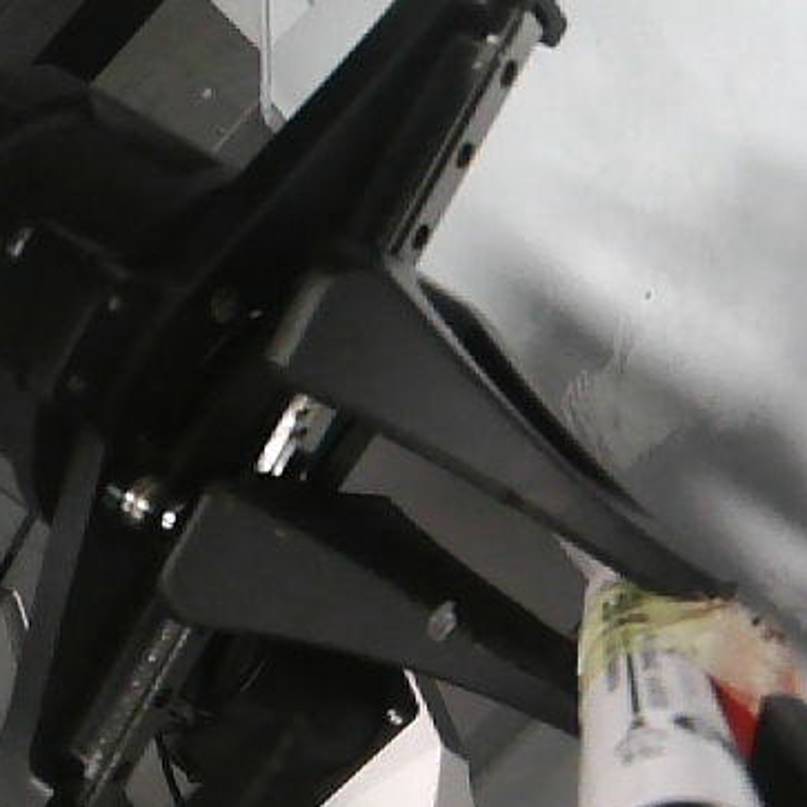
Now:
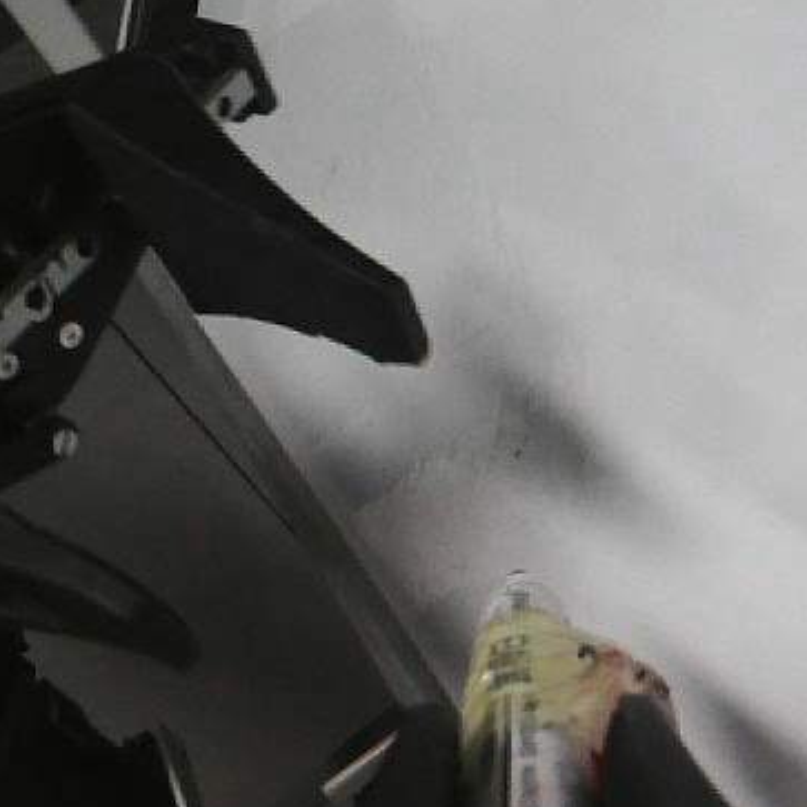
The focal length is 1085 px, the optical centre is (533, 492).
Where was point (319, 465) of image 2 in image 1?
hidden
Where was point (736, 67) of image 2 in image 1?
out of view
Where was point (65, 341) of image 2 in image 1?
moved
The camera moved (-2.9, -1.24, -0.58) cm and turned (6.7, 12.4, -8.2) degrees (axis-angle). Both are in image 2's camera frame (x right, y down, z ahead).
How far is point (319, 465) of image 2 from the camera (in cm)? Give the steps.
Match in image 1: hidden, so can't triangulate
Depth ≈ 47.9 cm
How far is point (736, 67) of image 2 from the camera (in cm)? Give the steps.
Match in image 1: out of view, so can't triangulate
Depth ≈ 27.6 cm
